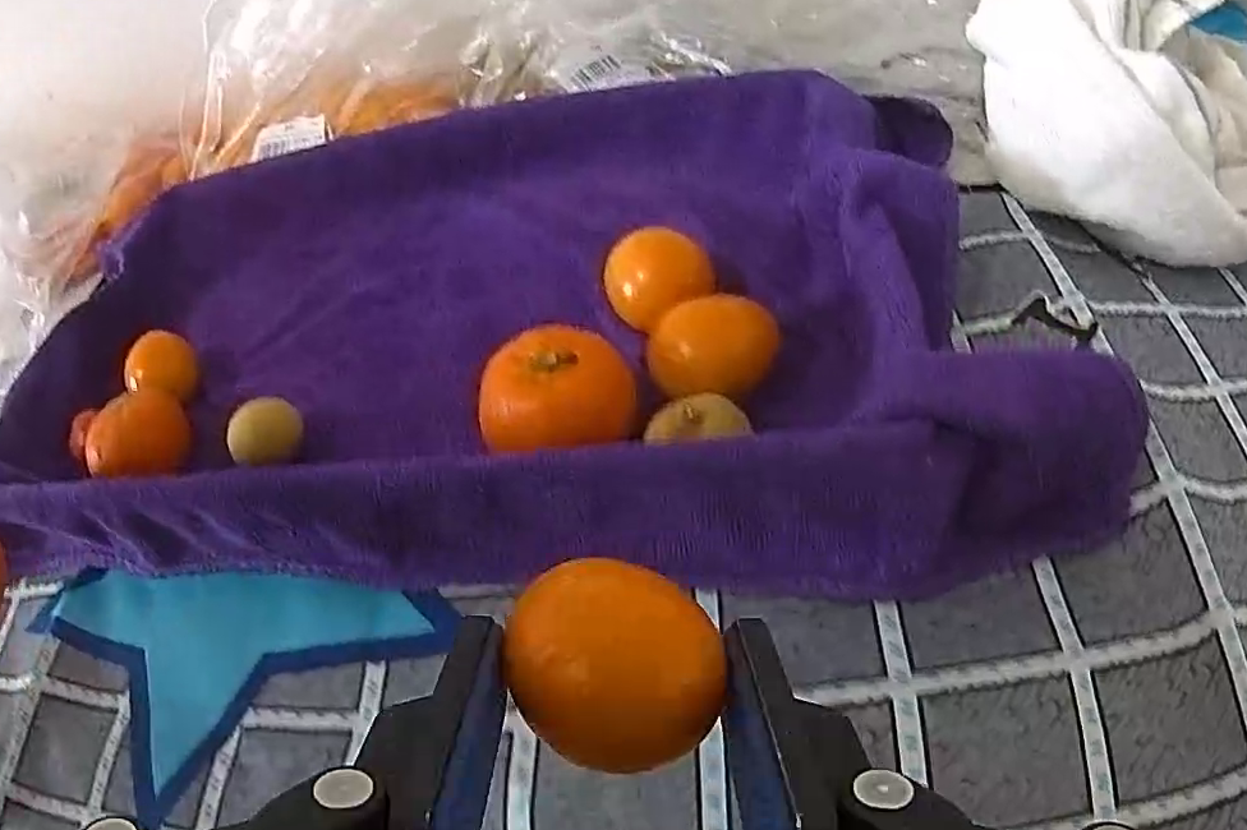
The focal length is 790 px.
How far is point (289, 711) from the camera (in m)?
0.187
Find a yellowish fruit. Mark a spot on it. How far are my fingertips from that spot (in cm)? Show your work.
Where the fingertips would meet: pixel (619, 658), depth ≈ 12.9 cm
Yellowish fruit: pixel (699, 416), depth ≈ 18.9 cm
Forward = object depth − fingertip depth = 18.9 − 12.9 = 6.0 cm
Right of the fingertips ≈ 2.0 cm
Down from the fingertips ≈ -4.2 cm
Straight-line distance = √(forward² + right² + down²) = √(6.0² + 2.0² + (-4.2)²) = 7.6 cm
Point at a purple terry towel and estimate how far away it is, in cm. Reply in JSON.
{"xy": [351, 277], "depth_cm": 30.8}
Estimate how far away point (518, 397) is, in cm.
19.8
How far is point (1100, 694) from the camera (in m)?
0.146
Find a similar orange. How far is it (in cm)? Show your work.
Position in the image: (613, 664)
Edge pixels: (526, 588), (699, 740)
Apparent size = √((699 − 526)² + (740 − 588)²) = 230 px
Actual size ≈ 3.3 cm
Depth = focal length × actual size / apparent size = 790 × 3.3 / 230 = 11.3 cm
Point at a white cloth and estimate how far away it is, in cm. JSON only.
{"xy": [1132, 123], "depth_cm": 20.3}
